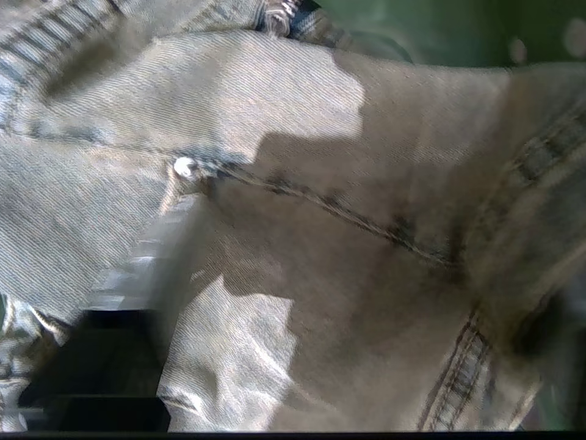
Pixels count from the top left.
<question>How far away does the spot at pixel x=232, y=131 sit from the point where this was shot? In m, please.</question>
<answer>0.153</answer>
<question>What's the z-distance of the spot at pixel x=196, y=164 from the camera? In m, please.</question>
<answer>0.147</answer>
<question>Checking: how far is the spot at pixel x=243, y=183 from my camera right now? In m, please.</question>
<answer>0.148</answer>
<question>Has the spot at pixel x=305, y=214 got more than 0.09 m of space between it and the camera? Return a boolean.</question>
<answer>true</answer>
